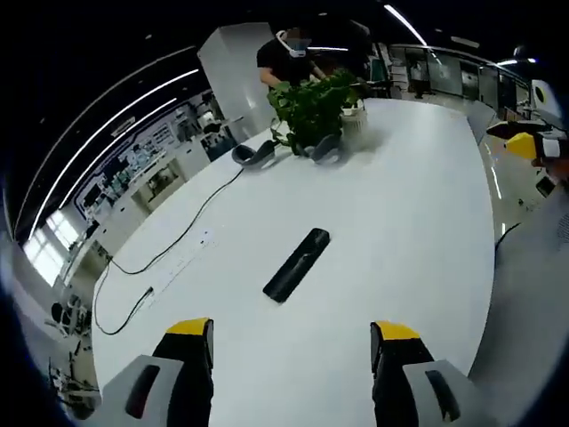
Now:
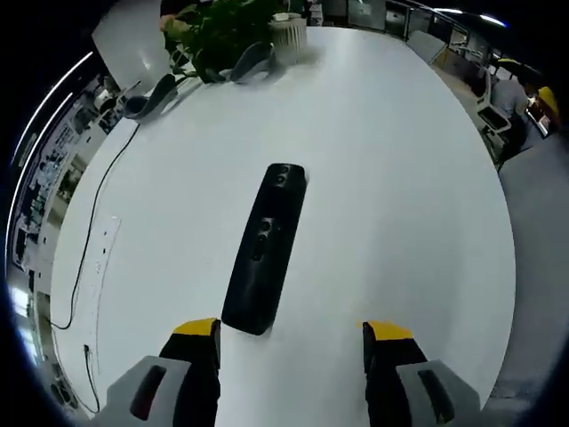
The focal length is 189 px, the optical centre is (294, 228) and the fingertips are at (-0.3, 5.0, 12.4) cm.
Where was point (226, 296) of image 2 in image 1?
[270, 282]
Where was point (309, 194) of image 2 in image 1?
[329, 247]
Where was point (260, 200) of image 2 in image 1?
[302, 245]
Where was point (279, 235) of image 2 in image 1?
[306, 263]
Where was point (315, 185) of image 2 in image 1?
[336, 243]
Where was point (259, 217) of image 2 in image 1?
[300, 252]
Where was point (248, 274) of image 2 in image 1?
[284, 275]
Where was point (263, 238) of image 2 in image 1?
[298, 262]
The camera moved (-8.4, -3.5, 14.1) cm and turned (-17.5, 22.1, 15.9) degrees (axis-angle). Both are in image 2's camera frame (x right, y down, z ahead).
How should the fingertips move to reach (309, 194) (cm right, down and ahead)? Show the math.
Match in image 1: (329, 247)
Lens distortion: small
Without the rotation = (329, 247) rotated by (17.5, -22.1, -15.9) degrees = (251, 188)
Disparity in x = 251 − 309 = -58 px
Pixels from centre = 251 − 294 = -43 px
Depth = (focal length × move right − pixels from centre × move ahead) ÷ disparity = (189 × (-8.4) − (-43) × 14.1) ÷ (-58) = (-1587.6 − (-606.3)) ÷ (-58) = -981.3 ÷ (-58) = 16.9 cm
Right of the camera = (x − centre x) × depth ÷ focal length = (309 − 294) × 16.9 ÷ 189 = 1.3 cm
Down from the camera = (y − centre y) × depth ÷ focal length = (194 − 228) × 16.9 ÷ 189 = -3.0 cm
Offset = (right, down, depth) − fingertips = (1.3, -3.0, 16.9) − (-0.3, 5.0, 12.4) = (1.6, -8.0, 4.5) cm
If I closed now, would that point be between the fingertips? no
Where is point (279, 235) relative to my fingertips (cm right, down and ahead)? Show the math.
Match in image 1: (306, 263)
Lens distortion: small
Without the rotation = (306, 263) rotated by (17.5, -22.1, -15.9) degrees = (233, 211)
Disparity in x = 233 − 279 = -46 px
Pixels from centre = 233 − 294 = -61 px
Depth = (focal length × move right − pixels from centre × move ahead) ÷ disparity = (189 × (-8.4) − (-61) × 14.1) ÷ (-46) = (-1587.6 − (-860.1)) ÷ (-46) = -727.5 ÷ (-46) = 15.8 cm
Right of the camera = (x − centre x) × depth ÷ focal length = (279 − 294) × 15.8 ÷ 189 = -1.3 cm
Down from the camera = (y − centre y) × depth ÷ focal length = (235 − 228) × 15.8 ÷ 189 = 0.6 cm
Offset = (right, down, depth) − fingertips = (-1.3, 0.6, 15.8) − (-0.3, 5.0, 12.4) = (-1.0, -4.4, 3.4) cm
If I closed now, would that point be between the fingertips? no
